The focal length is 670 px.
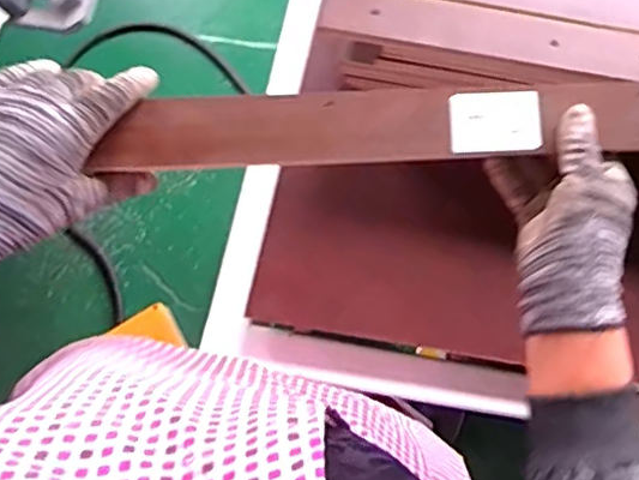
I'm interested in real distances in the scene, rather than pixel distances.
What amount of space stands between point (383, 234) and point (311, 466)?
454 millimetres

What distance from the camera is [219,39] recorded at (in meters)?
1.646

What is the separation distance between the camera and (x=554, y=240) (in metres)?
0.419

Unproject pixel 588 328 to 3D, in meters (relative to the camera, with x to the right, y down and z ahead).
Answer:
(0.165, 0.053, 0.402)

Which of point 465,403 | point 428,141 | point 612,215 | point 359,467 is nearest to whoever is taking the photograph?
point 359,467

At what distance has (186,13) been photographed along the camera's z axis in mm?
1665

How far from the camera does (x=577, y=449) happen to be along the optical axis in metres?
0.401

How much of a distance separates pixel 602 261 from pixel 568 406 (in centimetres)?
9.0

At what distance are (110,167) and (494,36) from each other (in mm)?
349

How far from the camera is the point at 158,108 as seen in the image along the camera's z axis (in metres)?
0.479

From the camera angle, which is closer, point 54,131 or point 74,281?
point 54,131

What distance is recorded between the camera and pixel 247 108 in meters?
0.473

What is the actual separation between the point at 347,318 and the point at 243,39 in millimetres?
1124

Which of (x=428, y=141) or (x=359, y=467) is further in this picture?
(x=428, y=141)

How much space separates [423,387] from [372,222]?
182 mm

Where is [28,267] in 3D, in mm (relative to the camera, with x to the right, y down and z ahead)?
(-614, 40, 1615)

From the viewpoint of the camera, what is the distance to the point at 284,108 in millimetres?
470

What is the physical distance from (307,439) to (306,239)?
0.442 m

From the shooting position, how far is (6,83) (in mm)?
463

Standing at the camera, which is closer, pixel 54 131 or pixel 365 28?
pixel 54 131

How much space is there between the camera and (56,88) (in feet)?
1.507

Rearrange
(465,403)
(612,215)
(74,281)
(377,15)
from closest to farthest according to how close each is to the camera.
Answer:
(612,215)
(377,15)
(465,403)
(74,281)

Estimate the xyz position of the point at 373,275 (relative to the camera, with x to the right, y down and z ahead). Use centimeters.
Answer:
(6.0, 3.3, 71.7)
